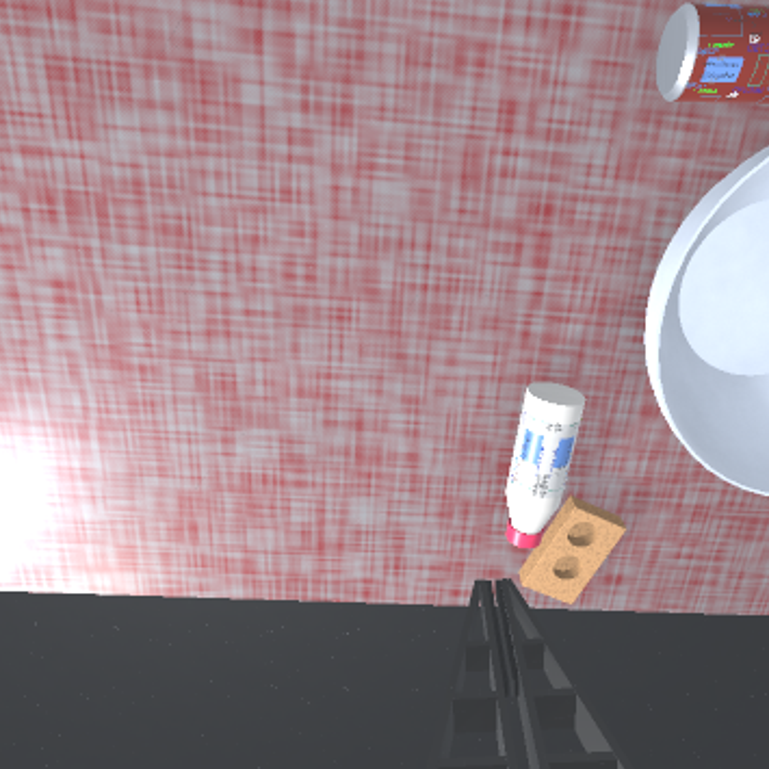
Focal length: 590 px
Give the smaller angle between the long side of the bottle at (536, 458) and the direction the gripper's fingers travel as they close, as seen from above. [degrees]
81

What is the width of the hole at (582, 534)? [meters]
0.026

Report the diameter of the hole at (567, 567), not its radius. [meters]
0.026

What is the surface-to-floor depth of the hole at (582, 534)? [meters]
0.014

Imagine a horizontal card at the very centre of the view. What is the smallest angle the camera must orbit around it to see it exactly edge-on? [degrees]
67

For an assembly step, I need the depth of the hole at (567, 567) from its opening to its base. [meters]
0.012

